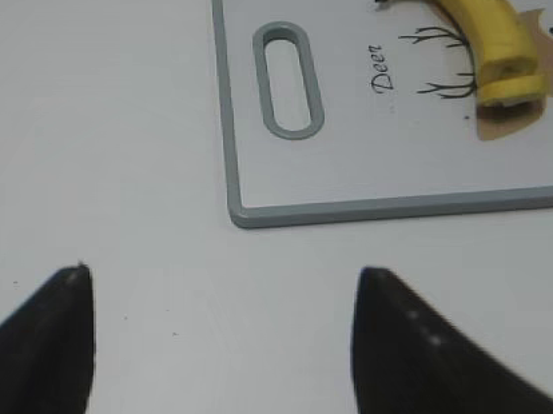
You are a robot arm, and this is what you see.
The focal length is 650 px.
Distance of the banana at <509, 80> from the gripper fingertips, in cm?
It measures 35.1 cm.
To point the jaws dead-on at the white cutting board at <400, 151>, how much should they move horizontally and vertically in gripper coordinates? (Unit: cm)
It's 11.6 cm right and 7.8 cm down in the gripper's frame.
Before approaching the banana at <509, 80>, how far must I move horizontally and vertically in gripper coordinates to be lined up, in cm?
To line the gripper up with the banana at <509, 80> in its own frame, it should move 18.2 cm right and 3.6 cm down.
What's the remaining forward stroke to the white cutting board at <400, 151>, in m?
Roughly 0.285 m ahead of the tips.
